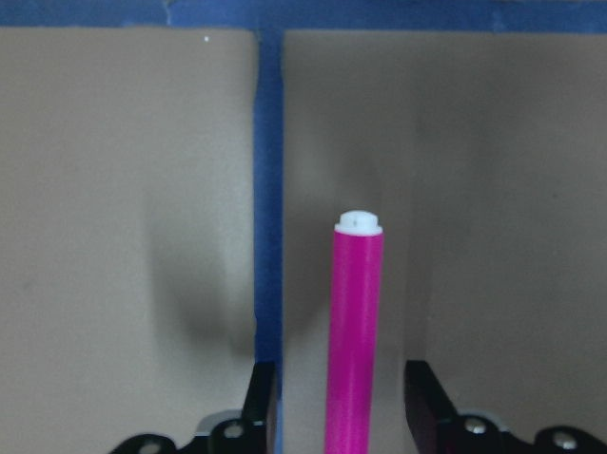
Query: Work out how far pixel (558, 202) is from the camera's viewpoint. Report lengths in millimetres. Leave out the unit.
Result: 146
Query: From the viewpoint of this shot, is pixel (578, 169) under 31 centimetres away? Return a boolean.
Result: true
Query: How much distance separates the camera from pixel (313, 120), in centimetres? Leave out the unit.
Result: 14.3
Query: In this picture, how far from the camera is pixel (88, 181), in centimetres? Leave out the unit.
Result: 14.7
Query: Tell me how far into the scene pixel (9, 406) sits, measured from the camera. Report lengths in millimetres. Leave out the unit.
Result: 161
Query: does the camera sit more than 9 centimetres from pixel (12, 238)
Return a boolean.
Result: true
